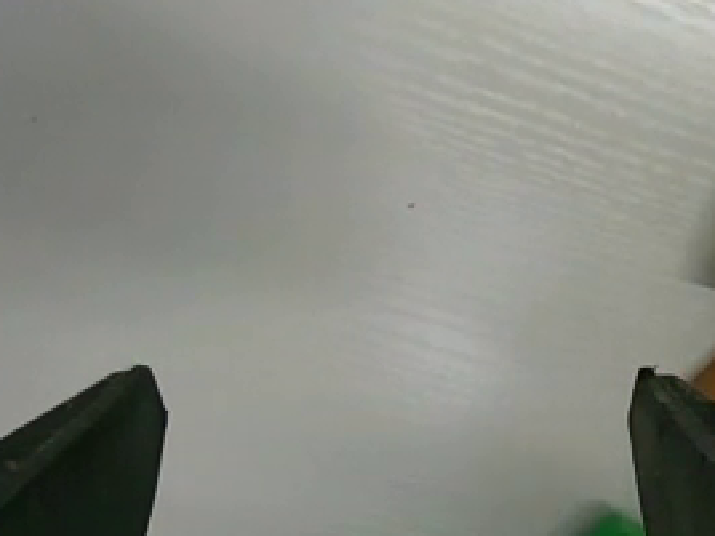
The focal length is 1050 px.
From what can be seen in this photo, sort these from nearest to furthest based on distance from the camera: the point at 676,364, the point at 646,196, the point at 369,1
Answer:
1. the point at 369,1
2. the point at 646,196
3. the point at 676,364

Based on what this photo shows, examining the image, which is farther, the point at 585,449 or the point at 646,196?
the point at 585,449

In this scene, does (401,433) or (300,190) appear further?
(401,433)

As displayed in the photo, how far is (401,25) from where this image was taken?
0.245 m

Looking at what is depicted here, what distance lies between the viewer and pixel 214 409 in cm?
28.3

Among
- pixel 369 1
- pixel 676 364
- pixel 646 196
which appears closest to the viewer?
pixel 369 1

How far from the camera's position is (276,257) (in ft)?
0.876

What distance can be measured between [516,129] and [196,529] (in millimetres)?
143

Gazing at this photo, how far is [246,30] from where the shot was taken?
9.60 inches

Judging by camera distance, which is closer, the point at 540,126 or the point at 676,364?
the point at 540,126

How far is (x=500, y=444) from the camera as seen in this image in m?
0.294

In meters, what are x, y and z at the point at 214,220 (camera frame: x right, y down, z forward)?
(-0.035, -0.012, 0.262)

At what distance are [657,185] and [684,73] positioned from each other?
0.030 meters

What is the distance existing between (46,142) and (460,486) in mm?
146

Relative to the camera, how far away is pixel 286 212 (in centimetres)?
26.2

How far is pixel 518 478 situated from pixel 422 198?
9.2cm

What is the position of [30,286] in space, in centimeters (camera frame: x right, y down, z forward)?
(-8.0, 0.5, 26.6)

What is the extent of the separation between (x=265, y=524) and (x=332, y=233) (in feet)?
0.297

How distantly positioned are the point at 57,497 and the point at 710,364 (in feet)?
0.722

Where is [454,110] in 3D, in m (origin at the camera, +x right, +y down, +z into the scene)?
(0.024, -0.038, 0.254)

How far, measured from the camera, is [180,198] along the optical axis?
0.259m

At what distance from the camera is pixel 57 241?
26.1cm

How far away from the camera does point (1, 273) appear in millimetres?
264
